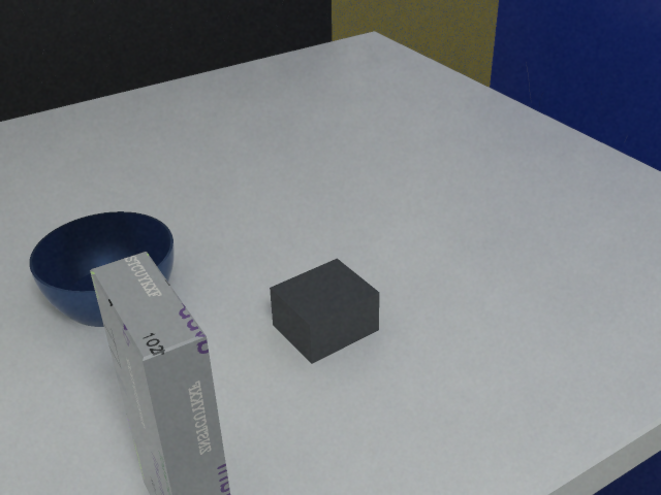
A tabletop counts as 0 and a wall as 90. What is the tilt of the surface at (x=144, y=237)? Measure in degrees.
74 degrees
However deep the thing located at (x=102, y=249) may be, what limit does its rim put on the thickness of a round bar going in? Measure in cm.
8.1 centimeters
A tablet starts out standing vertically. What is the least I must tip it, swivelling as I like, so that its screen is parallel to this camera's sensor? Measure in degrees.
35 degrees
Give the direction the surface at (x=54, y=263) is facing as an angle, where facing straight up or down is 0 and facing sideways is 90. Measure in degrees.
72 degrees
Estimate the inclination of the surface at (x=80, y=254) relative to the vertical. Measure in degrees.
23 degrees
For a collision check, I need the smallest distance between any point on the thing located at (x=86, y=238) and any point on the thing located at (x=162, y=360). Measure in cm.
10.4 centimeters
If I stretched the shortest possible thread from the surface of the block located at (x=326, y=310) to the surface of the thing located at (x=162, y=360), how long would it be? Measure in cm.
8.9 centimeters
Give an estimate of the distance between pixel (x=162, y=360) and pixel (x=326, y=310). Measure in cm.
17.4 centimeters
